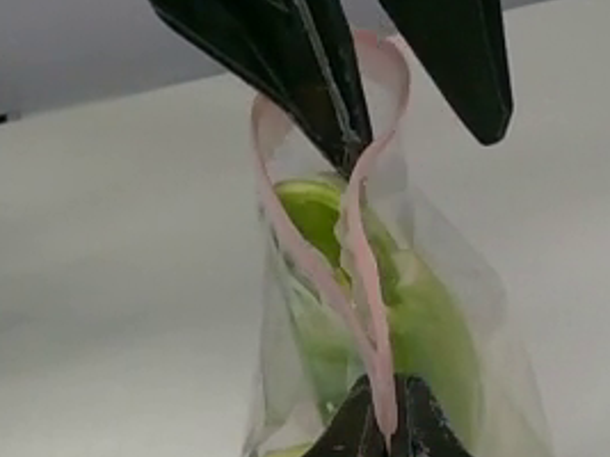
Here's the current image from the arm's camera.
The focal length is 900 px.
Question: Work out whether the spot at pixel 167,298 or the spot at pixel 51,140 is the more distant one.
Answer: The spot at pixel 51,140

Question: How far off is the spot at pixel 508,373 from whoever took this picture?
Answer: 499 millimeters

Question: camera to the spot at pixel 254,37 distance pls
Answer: 222 millimeters

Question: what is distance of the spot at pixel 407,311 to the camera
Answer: 183 millimeters

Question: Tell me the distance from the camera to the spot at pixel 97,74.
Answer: 834 millimeters

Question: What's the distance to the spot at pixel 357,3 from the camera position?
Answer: 847 millimeters

